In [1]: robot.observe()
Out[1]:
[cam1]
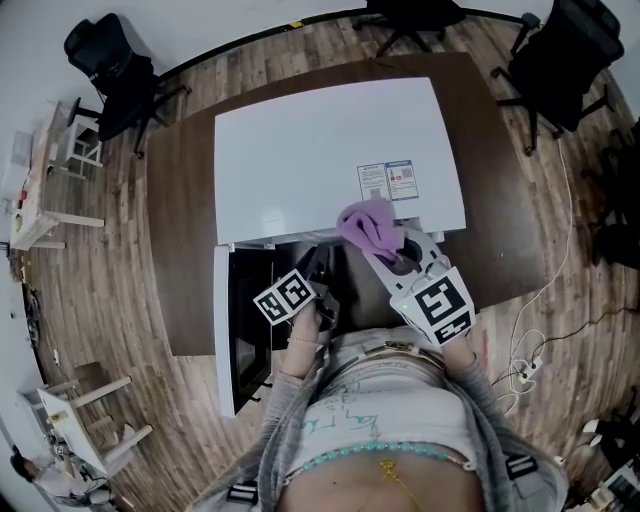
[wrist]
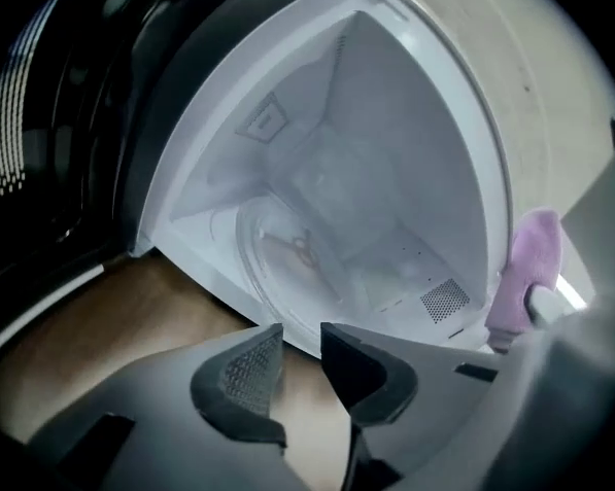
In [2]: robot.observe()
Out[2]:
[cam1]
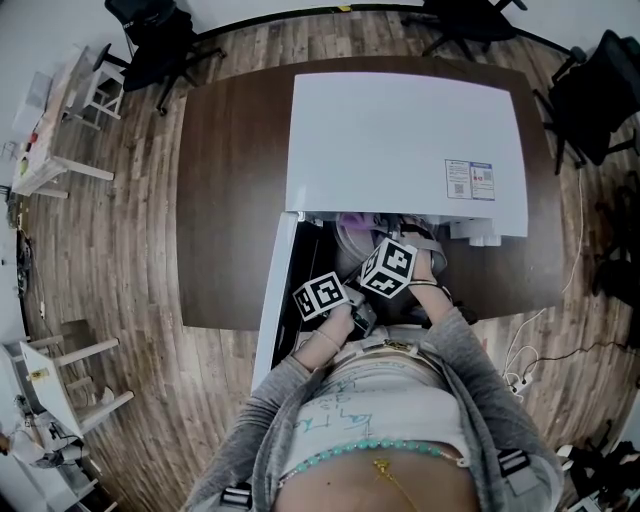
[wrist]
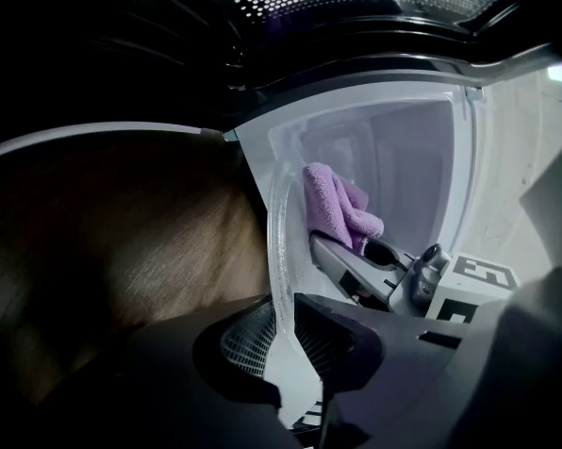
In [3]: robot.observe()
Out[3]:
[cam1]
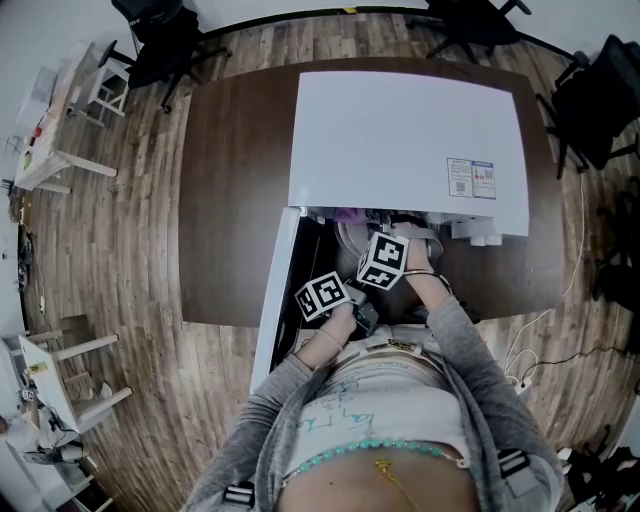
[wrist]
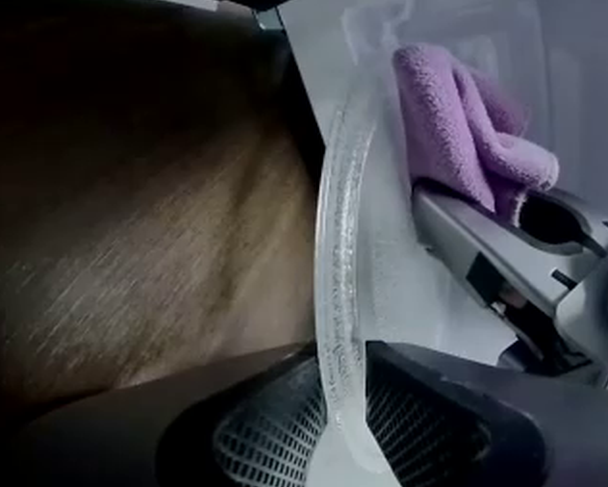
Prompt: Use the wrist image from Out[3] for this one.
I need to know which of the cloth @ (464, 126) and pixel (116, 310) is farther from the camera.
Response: the cloth @ (464, 126)

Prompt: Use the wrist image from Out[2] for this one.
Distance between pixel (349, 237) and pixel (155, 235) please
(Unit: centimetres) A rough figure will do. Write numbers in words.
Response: sixteen centimetres

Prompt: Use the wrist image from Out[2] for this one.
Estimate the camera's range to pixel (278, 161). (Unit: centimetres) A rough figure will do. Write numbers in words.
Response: thirteen centimetres

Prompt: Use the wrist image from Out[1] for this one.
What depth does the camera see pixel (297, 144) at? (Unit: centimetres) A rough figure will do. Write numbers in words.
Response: twenty-seven centimetres

